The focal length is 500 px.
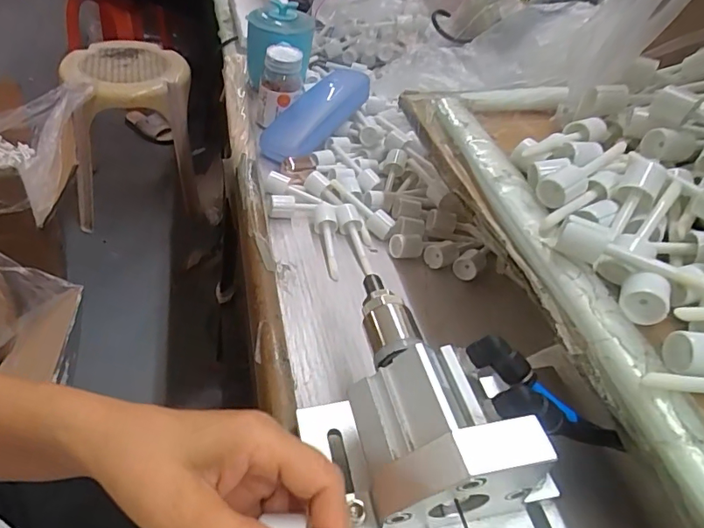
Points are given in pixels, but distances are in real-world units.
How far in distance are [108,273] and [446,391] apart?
1.401 m

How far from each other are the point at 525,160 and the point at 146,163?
1.745 m

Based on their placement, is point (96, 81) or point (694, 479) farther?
point (96, 81)

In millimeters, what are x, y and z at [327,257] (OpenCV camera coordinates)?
(-23, -6, 425)

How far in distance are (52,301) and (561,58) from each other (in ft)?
2.416

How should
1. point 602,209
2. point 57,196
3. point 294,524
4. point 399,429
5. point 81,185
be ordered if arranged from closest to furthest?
1. point 294,524
2. point 399,429
3. point 602,209
4. point 57,196
5. point 81,185

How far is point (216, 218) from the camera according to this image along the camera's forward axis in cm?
150.0

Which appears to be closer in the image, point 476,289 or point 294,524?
point 294,524

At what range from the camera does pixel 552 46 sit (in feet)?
1.701

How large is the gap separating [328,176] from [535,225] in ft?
0.755

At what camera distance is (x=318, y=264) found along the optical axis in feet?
1.387

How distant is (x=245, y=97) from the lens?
612mm

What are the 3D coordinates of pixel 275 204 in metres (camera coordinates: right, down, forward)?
(-0.070, -0.053, 0.442)

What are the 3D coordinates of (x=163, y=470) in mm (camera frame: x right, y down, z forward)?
(-73, 80, 186)

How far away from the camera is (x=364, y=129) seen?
0.537m

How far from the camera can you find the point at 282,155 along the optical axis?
503 millimetres

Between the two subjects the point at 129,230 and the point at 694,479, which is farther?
the point at 129,230

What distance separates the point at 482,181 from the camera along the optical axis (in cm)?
35.2

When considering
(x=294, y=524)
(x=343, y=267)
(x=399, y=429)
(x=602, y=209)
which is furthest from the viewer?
(x=343, y=267)

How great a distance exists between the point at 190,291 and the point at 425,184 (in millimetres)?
975

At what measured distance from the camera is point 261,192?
47.6 cm

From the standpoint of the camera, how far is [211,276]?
49.87 inches

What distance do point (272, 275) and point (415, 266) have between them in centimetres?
12.9
